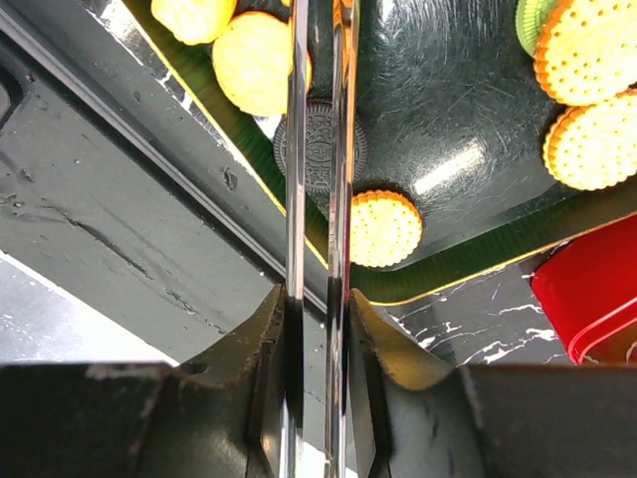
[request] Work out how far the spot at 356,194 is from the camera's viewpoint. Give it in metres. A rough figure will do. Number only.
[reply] 0.21
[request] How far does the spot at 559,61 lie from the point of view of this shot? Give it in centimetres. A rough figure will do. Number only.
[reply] 15
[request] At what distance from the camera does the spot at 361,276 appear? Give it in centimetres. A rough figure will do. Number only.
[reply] 24
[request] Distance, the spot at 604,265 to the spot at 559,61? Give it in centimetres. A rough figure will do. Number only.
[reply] 11
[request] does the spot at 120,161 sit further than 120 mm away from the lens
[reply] yes
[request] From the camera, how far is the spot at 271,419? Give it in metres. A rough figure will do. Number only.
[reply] 0.08
